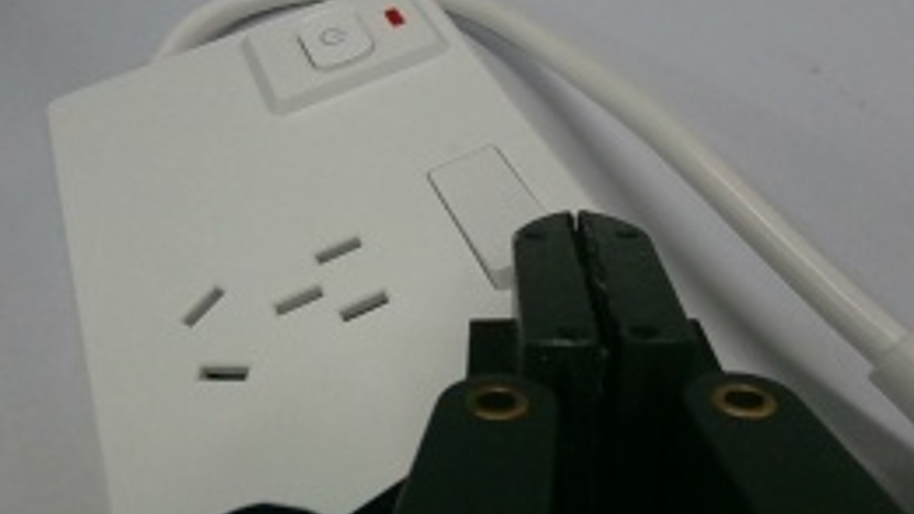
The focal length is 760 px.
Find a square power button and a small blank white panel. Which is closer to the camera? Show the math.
Square power button: pixel (327, 50), depth ≈ 15.5 cm
Small blank white panel: pixel (478, 211), depth ≈ 12.8 cm
Comparison: 12.8 < 15.5
Closer: small blank white panel
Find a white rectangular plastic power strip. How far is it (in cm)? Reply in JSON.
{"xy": [204, 319], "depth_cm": 12.0}
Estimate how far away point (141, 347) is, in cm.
11.7
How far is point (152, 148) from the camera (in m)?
0.145
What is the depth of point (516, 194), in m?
0.130
